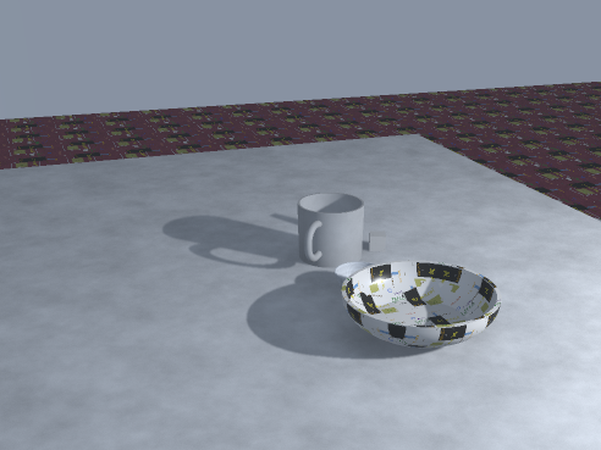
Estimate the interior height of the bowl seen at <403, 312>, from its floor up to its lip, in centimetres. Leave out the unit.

3.9

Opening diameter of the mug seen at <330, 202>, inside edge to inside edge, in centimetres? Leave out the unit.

8.5

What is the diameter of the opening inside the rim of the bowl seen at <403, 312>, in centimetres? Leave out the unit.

16.9

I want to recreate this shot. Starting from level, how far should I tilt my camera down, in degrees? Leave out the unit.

20

